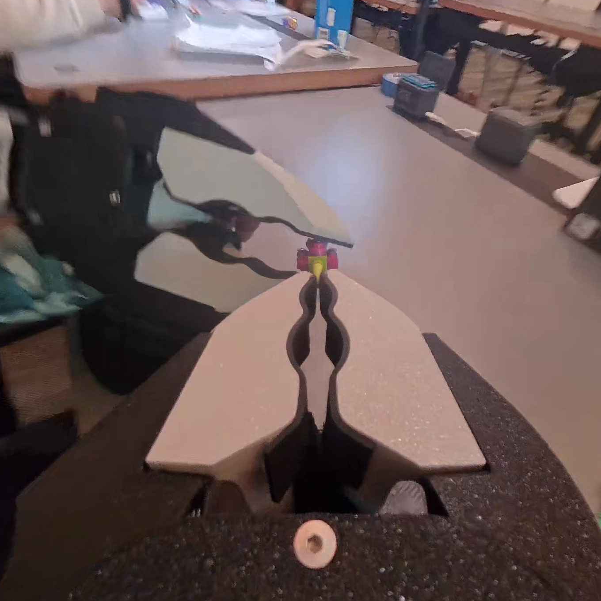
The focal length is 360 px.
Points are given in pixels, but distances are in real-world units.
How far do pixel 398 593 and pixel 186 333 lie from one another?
0.791ft

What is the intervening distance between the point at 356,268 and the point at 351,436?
11.47 inches

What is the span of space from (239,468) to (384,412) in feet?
0.100

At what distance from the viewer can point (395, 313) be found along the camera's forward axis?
0.337ft

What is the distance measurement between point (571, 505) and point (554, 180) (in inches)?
23.93

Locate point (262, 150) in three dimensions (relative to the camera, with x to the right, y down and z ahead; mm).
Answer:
(-51, -215, 514)

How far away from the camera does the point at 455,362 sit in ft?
0.280

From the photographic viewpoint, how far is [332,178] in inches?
18.55

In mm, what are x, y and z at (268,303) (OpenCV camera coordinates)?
(-9, 1, 108)

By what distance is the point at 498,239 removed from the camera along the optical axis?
399 millimetres

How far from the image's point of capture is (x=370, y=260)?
36.2cm

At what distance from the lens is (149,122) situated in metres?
0.154

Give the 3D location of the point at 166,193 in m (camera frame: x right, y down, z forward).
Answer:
(-0.063, -0.051, 0.174)

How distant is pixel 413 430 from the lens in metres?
0.070

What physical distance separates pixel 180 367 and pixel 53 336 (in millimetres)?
1203

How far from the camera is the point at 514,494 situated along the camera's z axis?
58 mm

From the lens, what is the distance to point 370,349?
90 millimetres
